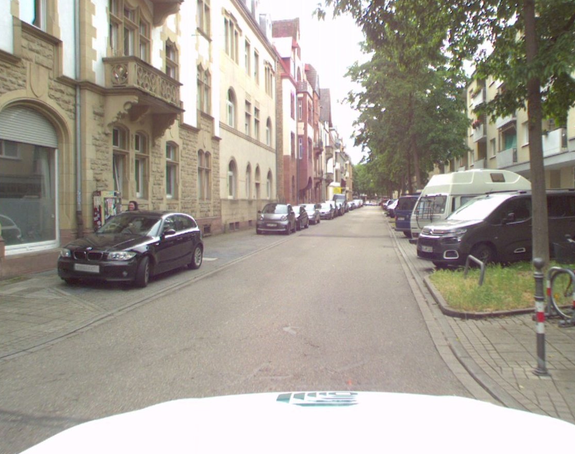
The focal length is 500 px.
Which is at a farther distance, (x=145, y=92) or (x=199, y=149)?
(x=199, y=149)

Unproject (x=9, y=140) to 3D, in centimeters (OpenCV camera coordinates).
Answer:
(-594, -184, 1093)

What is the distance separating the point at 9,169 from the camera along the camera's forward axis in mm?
13055

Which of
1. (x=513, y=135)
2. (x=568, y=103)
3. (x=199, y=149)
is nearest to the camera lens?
(x=568, y=103)

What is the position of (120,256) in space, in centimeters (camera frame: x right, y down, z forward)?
(-311, 53, 956)

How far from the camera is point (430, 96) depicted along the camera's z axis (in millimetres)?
30250

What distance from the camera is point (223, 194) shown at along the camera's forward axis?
2459cm

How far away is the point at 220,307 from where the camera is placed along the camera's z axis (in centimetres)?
790

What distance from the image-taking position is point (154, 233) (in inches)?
496

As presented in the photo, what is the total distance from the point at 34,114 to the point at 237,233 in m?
14.0

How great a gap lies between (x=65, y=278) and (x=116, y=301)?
63.3 inches

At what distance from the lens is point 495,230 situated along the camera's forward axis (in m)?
11.0

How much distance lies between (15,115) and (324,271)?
7.63m

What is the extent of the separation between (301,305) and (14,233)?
717cm

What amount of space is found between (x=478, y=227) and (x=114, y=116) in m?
9.65

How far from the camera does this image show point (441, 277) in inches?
362

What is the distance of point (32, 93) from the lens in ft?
36.5

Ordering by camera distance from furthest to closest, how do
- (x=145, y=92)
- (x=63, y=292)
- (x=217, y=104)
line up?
(x=217, y=104) > (x=145, y=92) > (x=63, y=292)

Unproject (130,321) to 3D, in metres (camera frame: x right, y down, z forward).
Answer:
(-2.20, 1.30, 7.25)

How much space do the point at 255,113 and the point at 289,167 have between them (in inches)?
479

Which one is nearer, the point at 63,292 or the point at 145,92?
the point at 63,292

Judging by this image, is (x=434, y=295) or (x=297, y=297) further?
(x=297, y=297)

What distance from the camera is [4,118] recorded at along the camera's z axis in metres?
10.7
